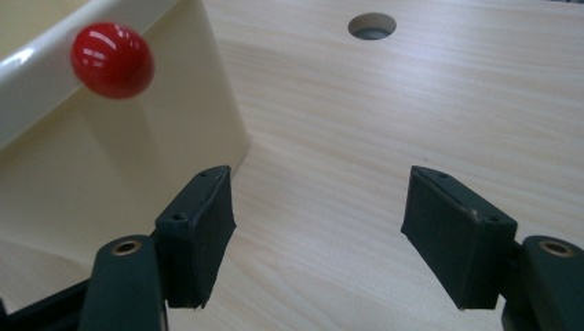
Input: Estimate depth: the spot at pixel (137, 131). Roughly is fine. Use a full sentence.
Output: The distance from the camera to the spot at pixel (137, 131) is 15 cm.
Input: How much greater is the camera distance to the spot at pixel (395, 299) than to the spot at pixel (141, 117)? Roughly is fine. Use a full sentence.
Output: The spot at pixel (395, 299) is more remote from the camera than the spot at pixel (141, 117) by 3 cm.
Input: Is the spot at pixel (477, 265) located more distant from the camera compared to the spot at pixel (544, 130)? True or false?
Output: false
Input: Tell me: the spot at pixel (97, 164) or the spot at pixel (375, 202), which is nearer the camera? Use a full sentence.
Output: Of the spot at pixel (97, 164) and the spot at pixel (375, 202), nearest the camera position is the spot at pixel (97, 164).
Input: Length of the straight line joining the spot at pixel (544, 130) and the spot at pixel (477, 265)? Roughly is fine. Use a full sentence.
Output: The 3D distance between the spot at pixel (544, 130) and the spot at pixel (477, 265) comes to 21 cm.
